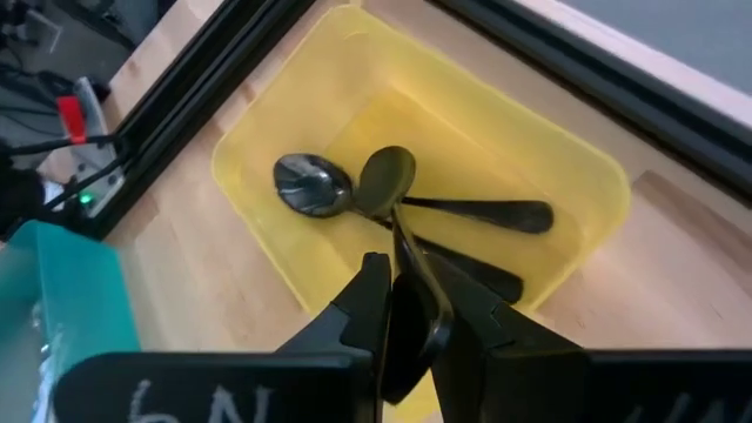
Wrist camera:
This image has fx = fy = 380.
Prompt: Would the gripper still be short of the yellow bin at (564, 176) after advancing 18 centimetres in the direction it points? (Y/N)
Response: N

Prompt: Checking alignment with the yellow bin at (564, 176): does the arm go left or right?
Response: right

